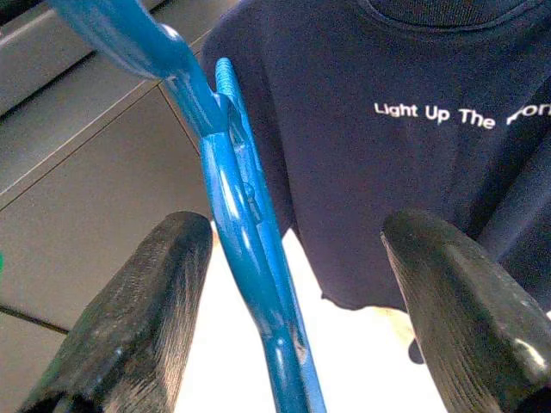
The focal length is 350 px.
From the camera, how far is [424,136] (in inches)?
10.74

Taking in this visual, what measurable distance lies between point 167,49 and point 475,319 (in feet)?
0.28

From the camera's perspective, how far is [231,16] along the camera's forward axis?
248 mm

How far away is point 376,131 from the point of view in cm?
28.5

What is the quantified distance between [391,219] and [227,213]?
0.05m

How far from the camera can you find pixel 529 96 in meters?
0.22

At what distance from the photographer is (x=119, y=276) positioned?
6.8 cm

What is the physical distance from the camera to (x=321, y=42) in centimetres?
22.9

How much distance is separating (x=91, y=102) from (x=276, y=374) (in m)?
0.53

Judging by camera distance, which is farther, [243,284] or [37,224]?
[37,224]

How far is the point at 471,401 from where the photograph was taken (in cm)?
6.3

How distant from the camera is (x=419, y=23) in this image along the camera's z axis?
199mm

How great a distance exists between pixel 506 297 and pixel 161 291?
6.1 centimetres

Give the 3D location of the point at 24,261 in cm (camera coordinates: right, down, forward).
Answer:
(-37.7, 7.7, 50.3)

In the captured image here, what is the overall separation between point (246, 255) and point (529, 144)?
0.816ft

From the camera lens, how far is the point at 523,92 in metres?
0.22

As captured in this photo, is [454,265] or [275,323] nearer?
[454,265]

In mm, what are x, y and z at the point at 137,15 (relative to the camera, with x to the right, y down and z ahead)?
(-30, -41, 72)

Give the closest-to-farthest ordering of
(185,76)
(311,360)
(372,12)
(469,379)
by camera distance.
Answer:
(469,379) < (185,76) < (311,360) < (372,12)

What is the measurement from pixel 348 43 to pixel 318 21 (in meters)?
0.02

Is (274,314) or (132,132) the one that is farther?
(132,132)

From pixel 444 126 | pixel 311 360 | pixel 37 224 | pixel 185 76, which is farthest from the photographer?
pixel 37 224

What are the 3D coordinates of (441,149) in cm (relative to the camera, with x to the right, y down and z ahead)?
(12.9, -4.8, 27.7)
